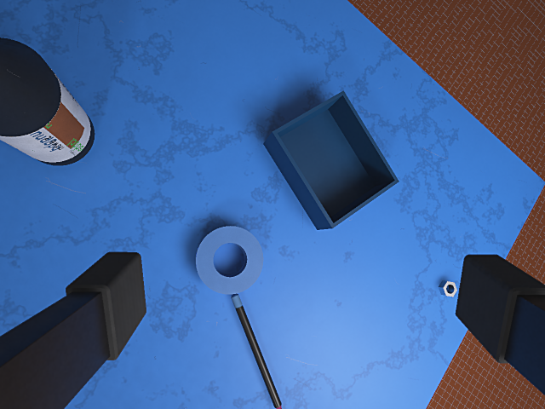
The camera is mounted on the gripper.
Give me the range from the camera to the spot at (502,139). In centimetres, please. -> Close to 147.6 cm.
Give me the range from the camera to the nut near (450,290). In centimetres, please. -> Close to 39.7 cm.
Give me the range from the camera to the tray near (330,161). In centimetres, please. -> Close to 38.0 cm.
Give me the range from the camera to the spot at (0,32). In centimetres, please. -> Close to 31.9 cm.
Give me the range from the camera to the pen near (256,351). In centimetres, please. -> Close to 33.5 cm.
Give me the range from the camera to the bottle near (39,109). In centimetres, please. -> Close to 22.2 cm.
